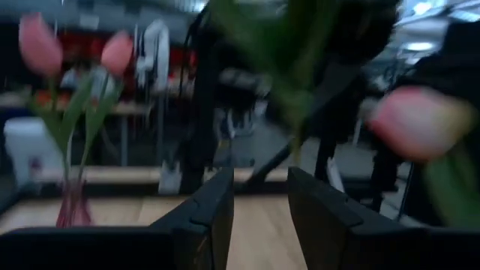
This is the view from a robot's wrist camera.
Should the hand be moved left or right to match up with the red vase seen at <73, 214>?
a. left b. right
a
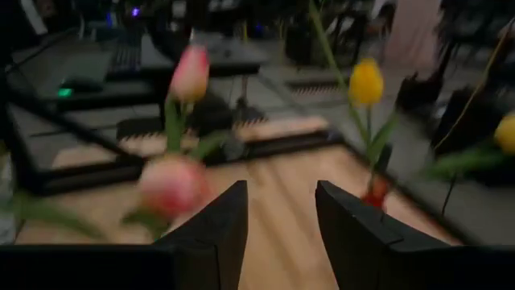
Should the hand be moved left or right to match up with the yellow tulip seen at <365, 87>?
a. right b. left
a
